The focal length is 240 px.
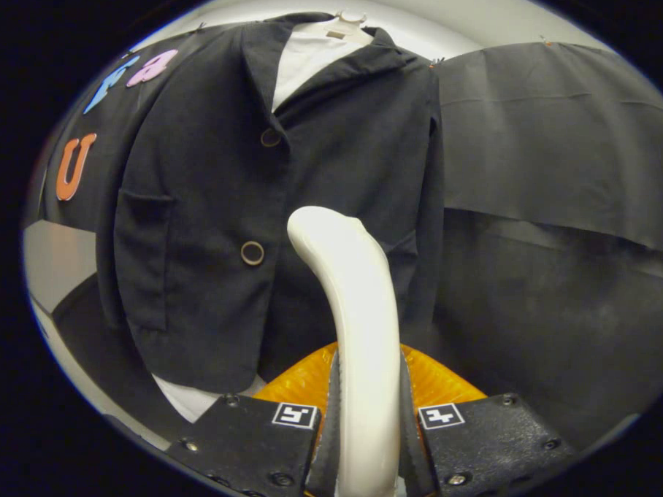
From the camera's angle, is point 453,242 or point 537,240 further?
point 453,242

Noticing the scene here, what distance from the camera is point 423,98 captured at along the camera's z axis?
234 millimetres

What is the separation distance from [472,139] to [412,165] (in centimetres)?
35.7

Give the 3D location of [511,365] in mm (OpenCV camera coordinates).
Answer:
(343, 276, 305)

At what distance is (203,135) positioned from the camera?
6.37 inches

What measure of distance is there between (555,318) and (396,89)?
0.490 metres

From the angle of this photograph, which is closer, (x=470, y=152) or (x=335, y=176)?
(x=335, y=176)

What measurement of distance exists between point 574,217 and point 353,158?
1.268 feet

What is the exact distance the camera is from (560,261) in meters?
0.261

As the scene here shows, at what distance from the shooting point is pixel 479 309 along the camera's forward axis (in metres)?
0.415

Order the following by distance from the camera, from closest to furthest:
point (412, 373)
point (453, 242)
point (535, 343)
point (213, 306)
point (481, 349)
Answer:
point (412, 373)
point (213, 306)
point (535, 343)
point (481, 349)
point (453, 242)

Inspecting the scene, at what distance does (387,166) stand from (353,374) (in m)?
0.223

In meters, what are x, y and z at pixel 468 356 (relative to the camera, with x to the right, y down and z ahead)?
(0.298, 0.287, 0.413)

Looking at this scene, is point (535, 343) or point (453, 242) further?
point (453, 242)

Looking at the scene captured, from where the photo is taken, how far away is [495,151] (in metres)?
0.378

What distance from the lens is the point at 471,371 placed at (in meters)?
0.395

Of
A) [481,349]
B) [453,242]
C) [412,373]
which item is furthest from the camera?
[453,242]

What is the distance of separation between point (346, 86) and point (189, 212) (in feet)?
0.684

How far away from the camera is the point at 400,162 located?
0.781 ft

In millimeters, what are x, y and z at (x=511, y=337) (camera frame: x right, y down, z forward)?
(342, 205, 327)

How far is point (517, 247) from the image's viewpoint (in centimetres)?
34.9

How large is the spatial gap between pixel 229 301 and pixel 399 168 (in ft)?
0.757

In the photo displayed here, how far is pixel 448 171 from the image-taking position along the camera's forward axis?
1.640ft
